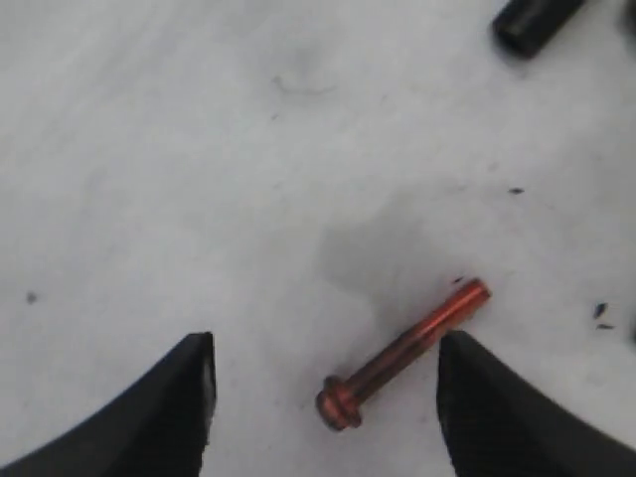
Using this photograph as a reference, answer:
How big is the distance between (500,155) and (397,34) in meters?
0.056

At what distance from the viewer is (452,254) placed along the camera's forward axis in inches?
7.15

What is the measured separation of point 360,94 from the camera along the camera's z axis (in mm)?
171

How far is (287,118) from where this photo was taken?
0.569 ft

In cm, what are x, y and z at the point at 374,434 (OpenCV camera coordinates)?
(2.2, 8.8, 19.8)

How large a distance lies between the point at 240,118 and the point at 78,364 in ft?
0.387

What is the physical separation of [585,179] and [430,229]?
0.056 meters

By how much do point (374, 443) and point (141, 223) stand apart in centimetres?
12.7

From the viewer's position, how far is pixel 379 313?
187 mm

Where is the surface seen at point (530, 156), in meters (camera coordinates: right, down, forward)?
(0.074, -0.021, 0.173)

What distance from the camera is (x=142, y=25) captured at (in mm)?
169

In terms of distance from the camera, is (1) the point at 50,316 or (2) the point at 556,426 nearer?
(2) the point at 556,426

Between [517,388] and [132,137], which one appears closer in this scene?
[517,388]

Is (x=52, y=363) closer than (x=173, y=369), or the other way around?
(x=173, y=369)

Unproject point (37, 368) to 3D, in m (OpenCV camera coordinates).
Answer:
(-0.113, 0.060, 0.196)

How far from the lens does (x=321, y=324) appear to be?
0.189 metres

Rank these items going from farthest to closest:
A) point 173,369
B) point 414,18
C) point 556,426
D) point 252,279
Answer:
point 252,279, point 414,18, point 173,369, point 556,426

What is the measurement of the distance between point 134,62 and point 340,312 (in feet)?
0.386

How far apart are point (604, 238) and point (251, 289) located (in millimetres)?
131

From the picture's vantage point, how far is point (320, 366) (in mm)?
193

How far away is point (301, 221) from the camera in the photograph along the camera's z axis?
0.181 metres

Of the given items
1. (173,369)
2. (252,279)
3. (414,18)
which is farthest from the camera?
(252,279)

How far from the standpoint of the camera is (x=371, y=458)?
0.200 metres
